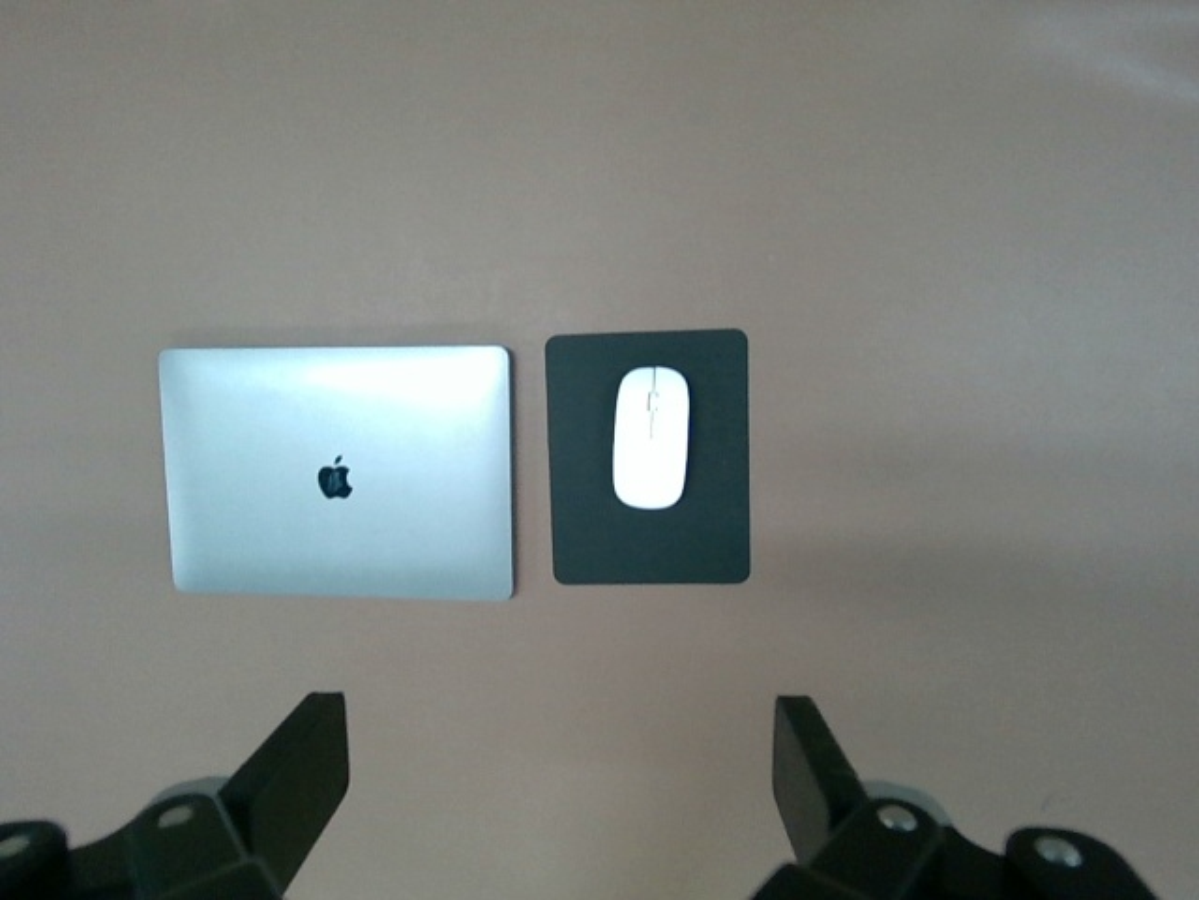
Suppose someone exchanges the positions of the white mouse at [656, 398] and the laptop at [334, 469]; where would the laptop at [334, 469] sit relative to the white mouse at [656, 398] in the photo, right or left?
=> right
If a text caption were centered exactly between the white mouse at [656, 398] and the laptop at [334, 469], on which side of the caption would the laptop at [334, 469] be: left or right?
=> left
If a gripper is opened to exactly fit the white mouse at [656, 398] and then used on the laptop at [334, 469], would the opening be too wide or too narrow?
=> too narrow
